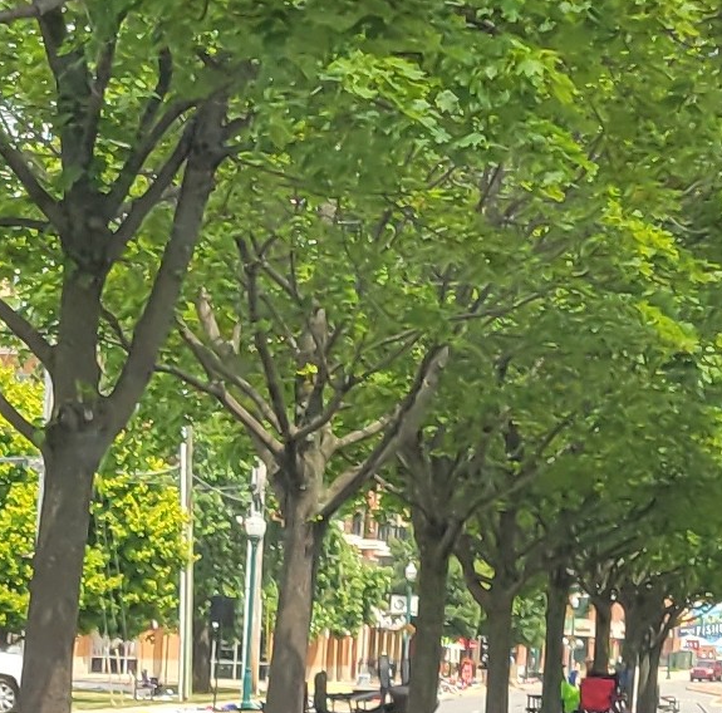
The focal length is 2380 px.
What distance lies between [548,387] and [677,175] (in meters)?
6.22

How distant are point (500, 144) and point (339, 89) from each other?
1.28 m

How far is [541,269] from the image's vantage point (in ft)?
60.1

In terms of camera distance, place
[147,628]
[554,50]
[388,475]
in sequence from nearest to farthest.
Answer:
[554,50] → [388,475] → [147,628]

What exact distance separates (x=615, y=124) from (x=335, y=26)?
6.16 metres

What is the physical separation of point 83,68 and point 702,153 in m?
5.24

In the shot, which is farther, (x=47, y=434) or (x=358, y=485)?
(x=358, y=485)

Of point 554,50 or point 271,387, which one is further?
point 271,387

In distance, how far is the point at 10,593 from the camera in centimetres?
6258

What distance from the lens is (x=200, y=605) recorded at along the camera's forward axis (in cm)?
7538

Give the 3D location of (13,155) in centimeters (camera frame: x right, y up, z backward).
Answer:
(-212, 123, -1444)

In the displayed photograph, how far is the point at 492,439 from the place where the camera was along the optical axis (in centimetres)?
2615

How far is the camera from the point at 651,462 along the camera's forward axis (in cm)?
2794

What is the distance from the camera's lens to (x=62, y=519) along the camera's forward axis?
47.7ft

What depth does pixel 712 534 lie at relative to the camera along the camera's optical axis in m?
36.7

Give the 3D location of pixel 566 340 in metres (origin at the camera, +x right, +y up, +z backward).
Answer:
(1.78, 0.14, -20.58)

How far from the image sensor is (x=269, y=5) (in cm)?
957

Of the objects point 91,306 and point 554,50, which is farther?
point 91,306

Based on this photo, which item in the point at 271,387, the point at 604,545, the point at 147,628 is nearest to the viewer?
the point at 271,387

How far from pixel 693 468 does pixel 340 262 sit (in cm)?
1252

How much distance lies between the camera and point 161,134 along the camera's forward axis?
14.6 metres

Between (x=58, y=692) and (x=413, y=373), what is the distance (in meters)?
8.90

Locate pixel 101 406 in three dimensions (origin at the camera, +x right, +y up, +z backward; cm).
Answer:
(-161, -31, -1471)
